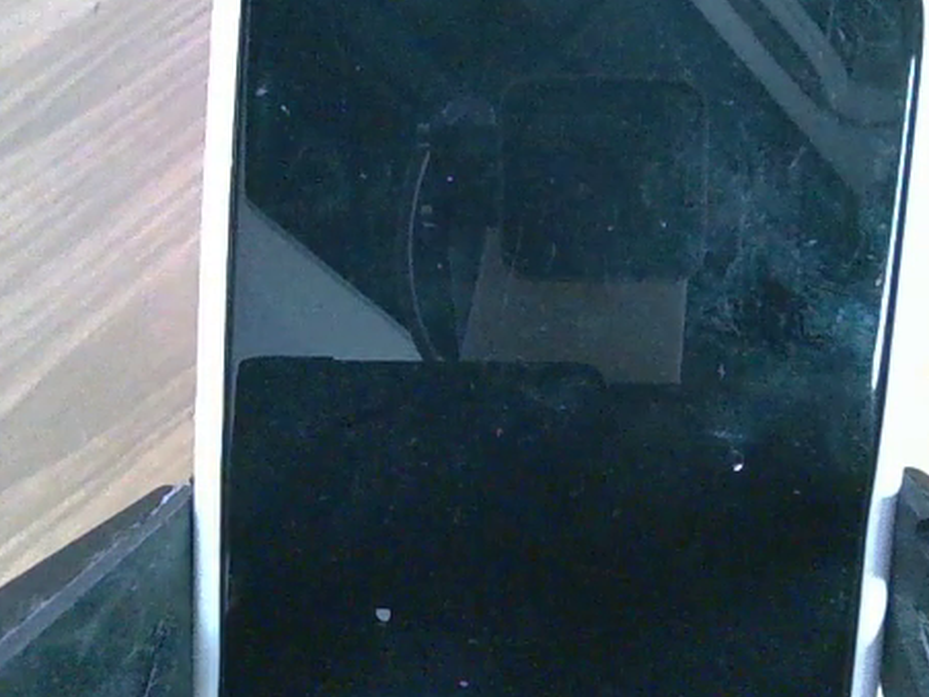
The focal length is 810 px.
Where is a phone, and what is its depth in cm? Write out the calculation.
Pixel: (551, 428)
Edge pixels: (202, 282), (892, 315)
Size in the image = sqrt((892 - 202)^2 + (315 - 282)^2) = 691 px
True size ≈ 7.1 cm
Distance = focal length * true size / size in the image = 810 * 7.1 / 691 = 8.3 cm
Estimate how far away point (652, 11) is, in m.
0.08
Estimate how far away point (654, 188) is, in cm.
8.4
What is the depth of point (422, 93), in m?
0.08
